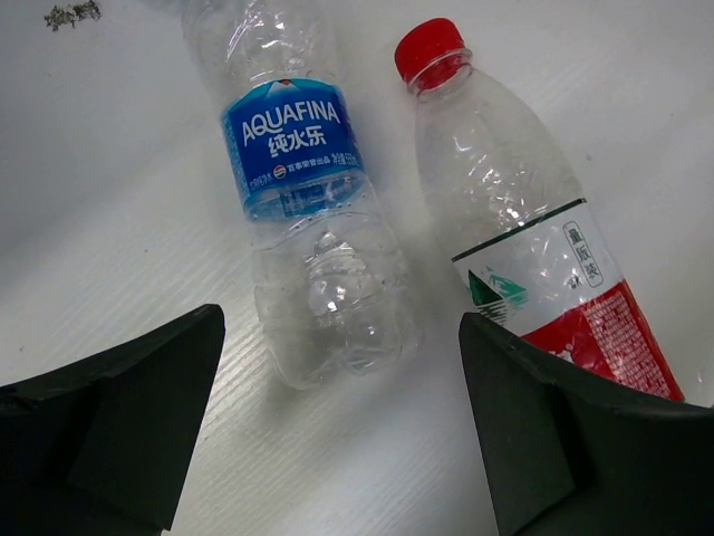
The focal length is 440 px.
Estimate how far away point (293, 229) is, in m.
0.175
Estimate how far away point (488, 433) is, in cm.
11.8
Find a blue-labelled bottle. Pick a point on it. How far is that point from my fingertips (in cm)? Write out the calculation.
Where the fingertips would meet: pixel (339, 321), depth ≈ 14.9 cm
Blue-labelled bottle: pixel (333, 302), depth ≈ 18.5 cm
Forward = object depth - fingertip depth = 18.5 - 14.9 = 3.6 cm
Right of the fingertips ≈ -0.4 cm
Down from the fingertips ≈ -0.4 cm
Straight-line distance = √(forward² + right² + down²) = √(3.6² + (-0.4)² + (-0.4)²) = 3.6 cm
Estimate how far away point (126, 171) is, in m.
0.228
